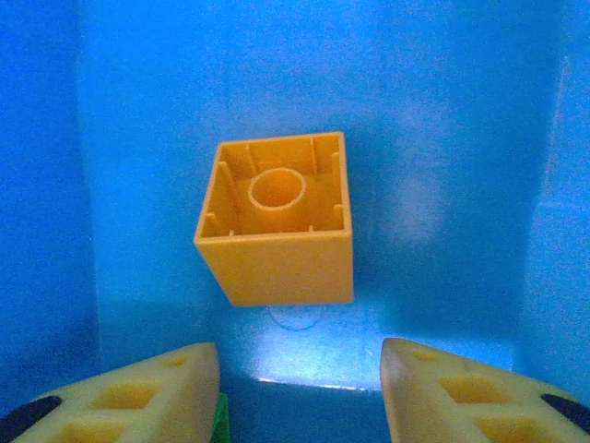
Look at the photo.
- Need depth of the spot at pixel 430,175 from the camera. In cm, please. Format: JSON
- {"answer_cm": 10.3}
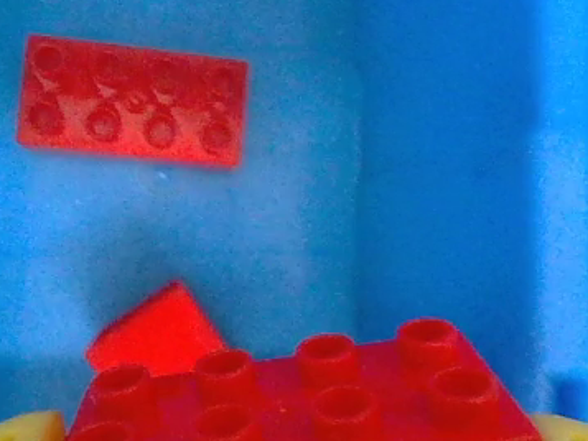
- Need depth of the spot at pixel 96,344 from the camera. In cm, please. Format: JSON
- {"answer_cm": 17.4}
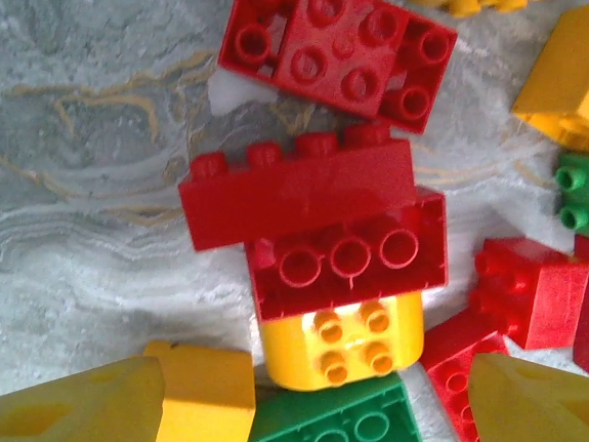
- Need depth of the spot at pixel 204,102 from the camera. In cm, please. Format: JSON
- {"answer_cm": 13.0}
